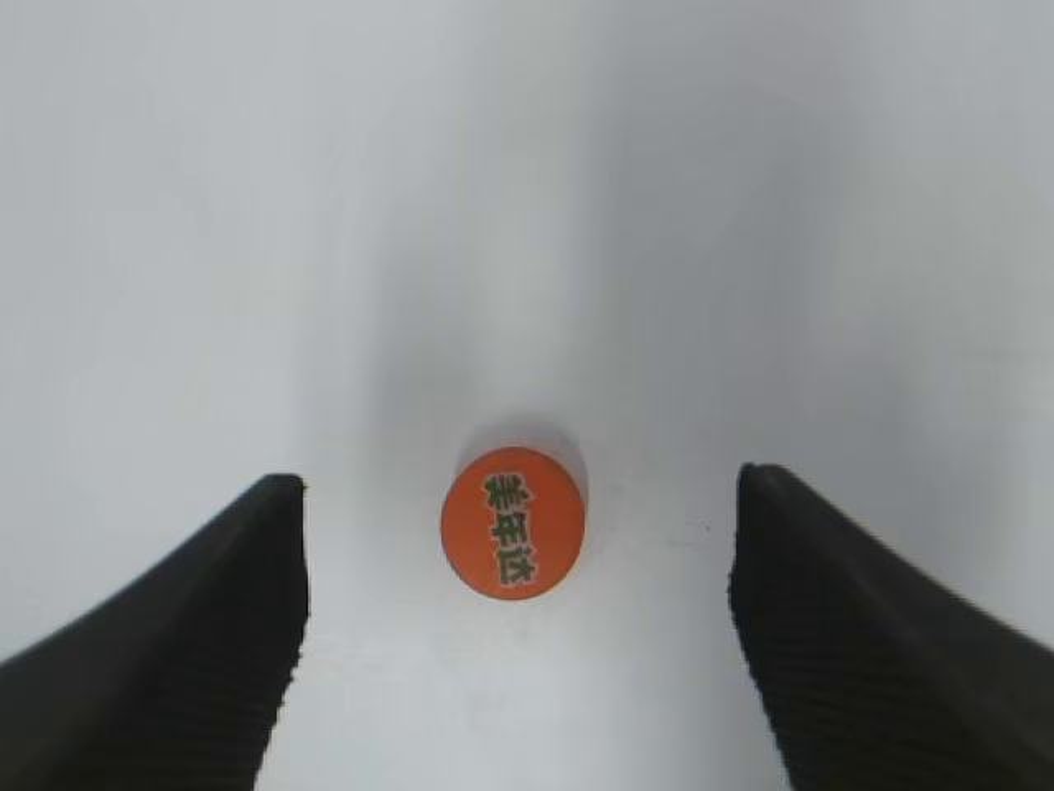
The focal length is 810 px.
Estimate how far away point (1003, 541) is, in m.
0.148
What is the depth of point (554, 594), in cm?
15.6
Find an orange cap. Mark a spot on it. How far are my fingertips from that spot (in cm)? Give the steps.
Where the fingertips would meet: pixel (522, 535), depth ≈ 12.1 cm
Orange cap: pixel (514, 511), depth ≈ 14.1 cm
Ahead = object depth − fingertip depth = 14.1 − 12.1 = 2.0 cm
Right of the fingertips ≈ -0.2 cm
Down from the fingertips ≈ 0.0 cm
Total distance = √(ahead² + right² + down²) = √(2.0² + (-0.2)² + 0.0²) = 2.0 cm
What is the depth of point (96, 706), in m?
0.066
